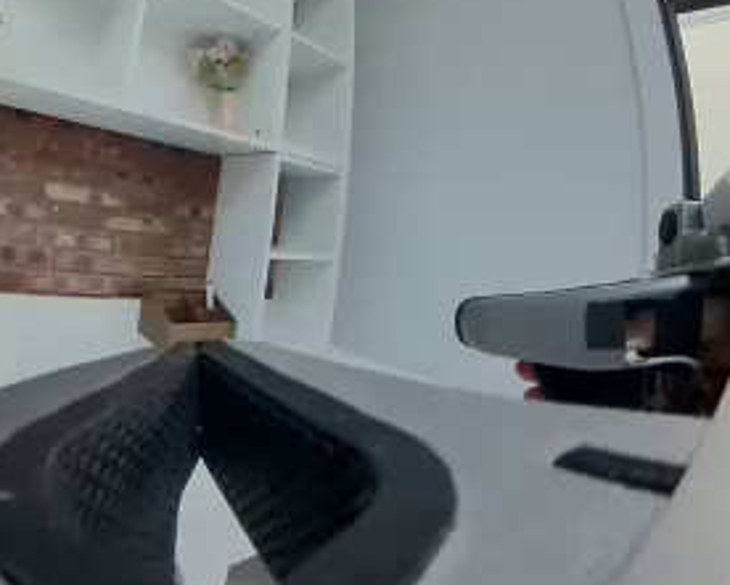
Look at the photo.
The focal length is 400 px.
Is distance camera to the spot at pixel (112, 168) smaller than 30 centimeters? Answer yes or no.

No.

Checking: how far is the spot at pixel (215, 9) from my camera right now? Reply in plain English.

In camera coordinates, the spot at pixel (215, 9) has a depth of 72.2 centimeters.

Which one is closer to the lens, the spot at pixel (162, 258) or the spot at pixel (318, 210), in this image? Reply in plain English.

Comparing how far the spot at pixel (162, 258) and the spot at pixel (318, 210) are from the camera, the nearer is the spot at pixel (162, 258).

